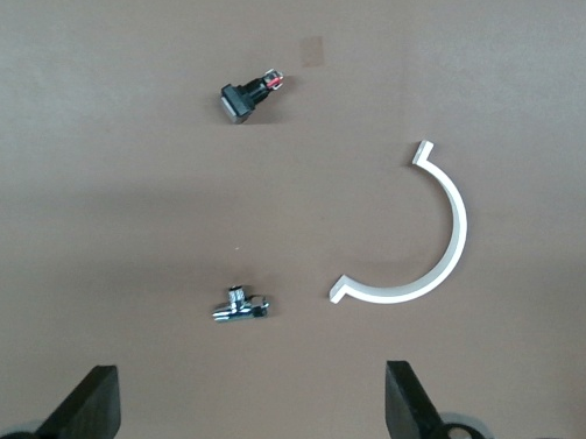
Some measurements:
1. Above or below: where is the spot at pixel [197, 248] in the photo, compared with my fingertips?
Above.
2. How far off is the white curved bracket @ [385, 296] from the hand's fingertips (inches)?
Approximately 13.5 inches.
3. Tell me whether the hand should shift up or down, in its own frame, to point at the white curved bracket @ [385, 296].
Down.
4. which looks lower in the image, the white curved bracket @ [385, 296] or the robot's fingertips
The robot's fingertips.
